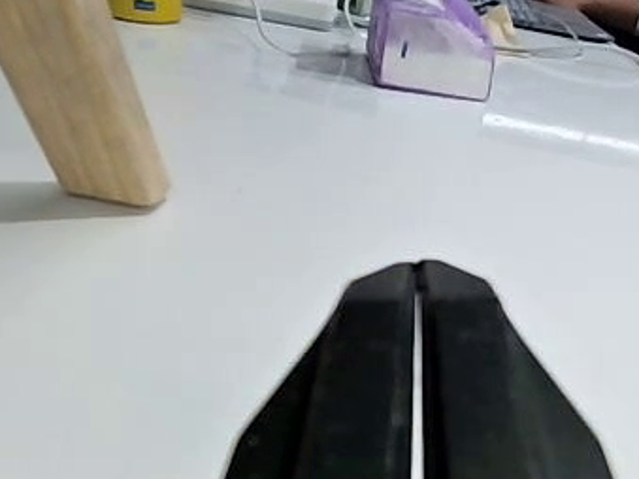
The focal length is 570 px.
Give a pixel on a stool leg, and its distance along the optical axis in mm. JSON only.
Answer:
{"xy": [53, 4], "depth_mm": 188}

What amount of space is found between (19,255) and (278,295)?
0.085m

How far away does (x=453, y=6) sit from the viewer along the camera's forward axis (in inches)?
18.15

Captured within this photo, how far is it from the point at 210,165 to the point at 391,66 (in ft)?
0.731

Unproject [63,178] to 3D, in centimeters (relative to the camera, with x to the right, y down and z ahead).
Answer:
(-9.8, -2.3, 24.1)

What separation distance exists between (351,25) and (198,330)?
53.9 cm

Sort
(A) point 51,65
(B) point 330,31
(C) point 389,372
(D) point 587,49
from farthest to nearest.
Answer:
(D) point 587,49
(B) point 330,31
(A) point 51,65
(C) point 389,372

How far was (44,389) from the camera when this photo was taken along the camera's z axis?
0.156 m

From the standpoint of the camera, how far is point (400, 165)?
31.8 centimetres

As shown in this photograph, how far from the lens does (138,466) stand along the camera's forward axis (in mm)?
137

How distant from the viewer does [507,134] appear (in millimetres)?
393

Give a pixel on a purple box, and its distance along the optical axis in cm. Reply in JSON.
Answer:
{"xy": [428, 44], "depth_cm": 44.6}

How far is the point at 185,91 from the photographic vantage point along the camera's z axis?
385mm

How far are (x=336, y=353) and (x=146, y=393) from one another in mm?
100

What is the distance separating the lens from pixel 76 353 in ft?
0.551

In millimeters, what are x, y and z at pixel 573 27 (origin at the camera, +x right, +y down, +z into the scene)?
(411, -344, 893)

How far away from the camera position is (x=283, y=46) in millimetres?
533

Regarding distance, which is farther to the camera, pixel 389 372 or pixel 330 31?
pixel 330 31

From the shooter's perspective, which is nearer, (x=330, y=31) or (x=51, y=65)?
(x=51, y=65)
